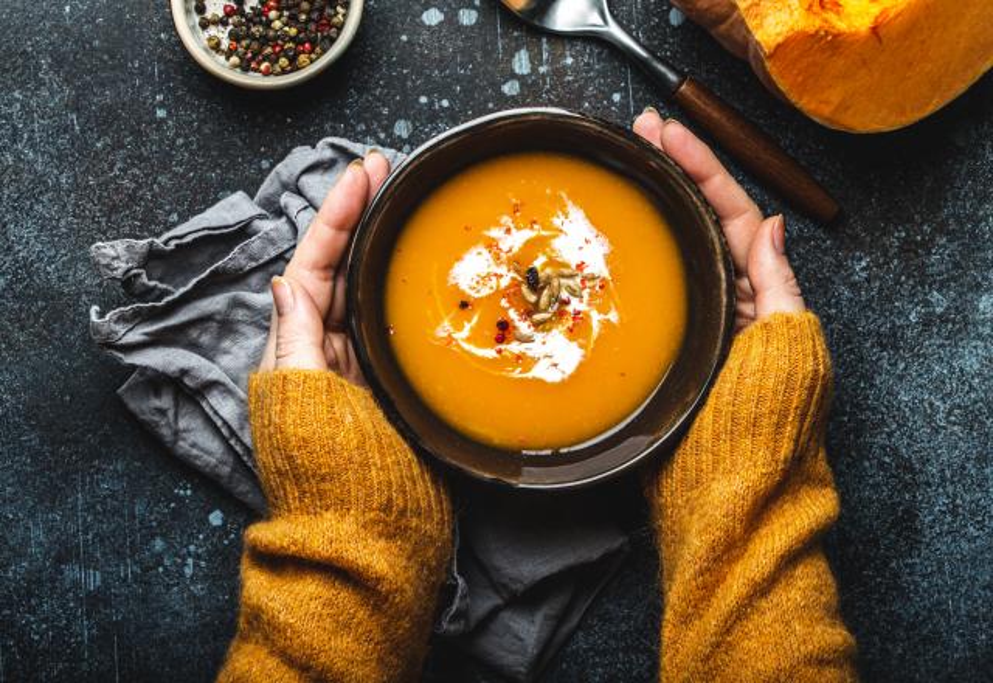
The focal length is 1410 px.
The camera sees the bowl rim at (387,396) at a depth of 0.588 m.
The distance from the camera to the sweater cuff at (335,450) comes out to 0.596 m.
The estimated depth of the bowl of soup at (540,298) from the camera is 0.591 m.
The actual distance between the bowl of soup at (540,298) and point (169,478) is close to 0.209 m.
Point (475,346) is at a depth of 0.600 m.
